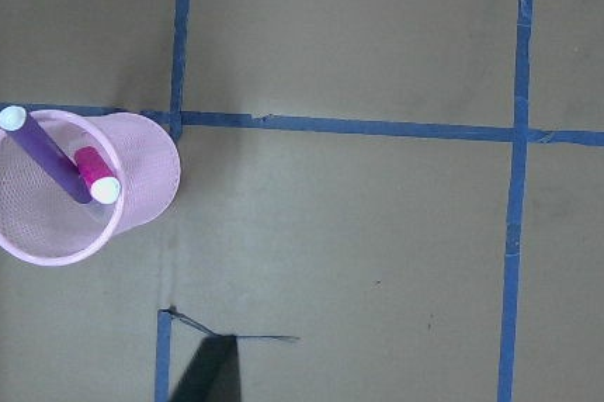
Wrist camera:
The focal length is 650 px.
> Give the along-axis distance from the fingertip plane to the purple pen. Measure in metres. Round it.
0.16
> What's the image-vertical offset of the purple pen from the gripper's line in the wrist camera? Measure in metres. Round it.
up: 0.04
> Exercise: find the lateral displacement from the fingertips to the purple pen. Measure in metres. Round it.
left: 0.19
